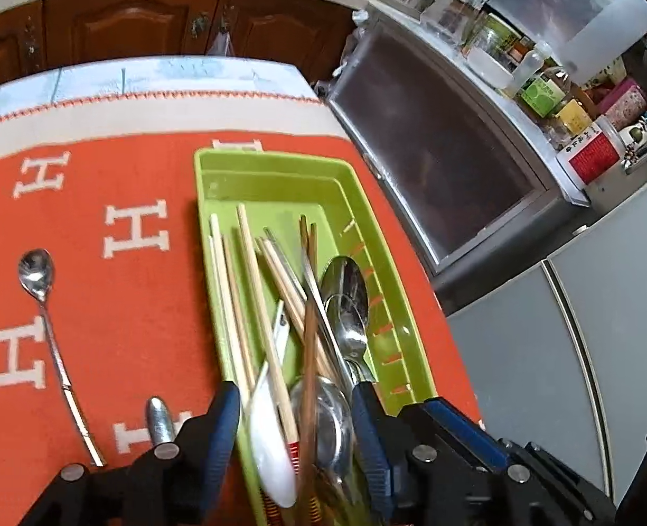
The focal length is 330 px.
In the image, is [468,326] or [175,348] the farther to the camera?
[468,326]

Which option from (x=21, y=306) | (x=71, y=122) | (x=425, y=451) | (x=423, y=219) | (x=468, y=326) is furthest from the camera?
(x=423, y=219)

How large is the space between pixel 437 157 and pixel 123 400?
2.146 feet

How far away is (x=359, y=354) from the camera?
0.198 m

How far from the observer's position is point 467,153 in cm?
55.7

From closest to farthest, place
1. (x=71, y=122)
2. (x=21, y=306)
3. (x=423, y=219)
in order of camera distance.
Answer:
(x=21, y=306) → (x=71, y=122) → (x=423, y=219)

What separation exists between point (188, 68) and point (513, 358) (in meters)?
0.698

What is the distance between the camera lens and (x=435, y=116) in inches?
23.37

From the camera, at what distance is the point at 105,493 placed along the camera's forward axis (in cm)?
5.3

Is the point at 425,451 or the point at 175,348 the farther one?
the point at 175,348

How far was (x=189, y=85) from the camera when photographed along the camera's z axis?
30.2cm

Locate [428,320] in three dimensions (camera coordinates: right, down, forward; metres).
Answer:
(0.088, 0.045, 0.257)

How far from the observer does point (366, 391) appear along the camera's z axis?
107 mm

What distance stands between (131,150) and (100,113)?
0.073 meters

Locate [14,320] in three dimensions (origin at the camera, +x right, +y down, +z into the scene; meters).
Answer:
(-0.183, 0.026, 0.126)

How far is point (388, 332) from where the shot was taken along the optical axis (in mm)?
204

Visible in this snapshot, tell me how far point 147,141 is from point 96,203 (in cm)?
7.7

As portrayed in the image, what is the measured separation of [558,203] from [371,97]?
490mm

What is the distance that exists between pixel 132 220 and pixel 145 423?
0.134 metres

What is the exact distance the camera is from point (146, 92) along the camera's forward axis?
0.266m

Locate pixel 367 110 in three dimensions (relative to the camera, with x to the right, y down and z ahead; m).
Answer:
(0.114, -0.378, 0.738)

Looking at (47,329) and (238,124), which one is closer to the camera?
(47,329)

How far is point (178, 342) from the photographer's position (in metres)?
0.168
